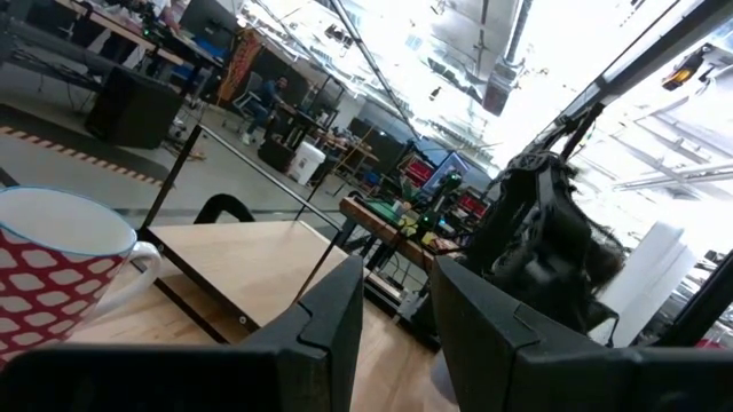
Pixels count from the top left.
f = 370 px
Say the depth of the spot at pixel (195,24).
Estimated at 379.8 cm.
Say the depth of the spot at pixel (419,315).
Estimated at 75.8 cm.
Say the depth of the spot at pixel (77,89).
Estimated at 354.1 cm.
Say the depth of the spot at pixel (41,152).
Estimated at 229.4 cm.
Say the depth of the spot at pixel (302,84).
Estimated at 461.6 cm.
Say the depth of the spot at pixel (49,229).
Estimated at 24.4 cm.
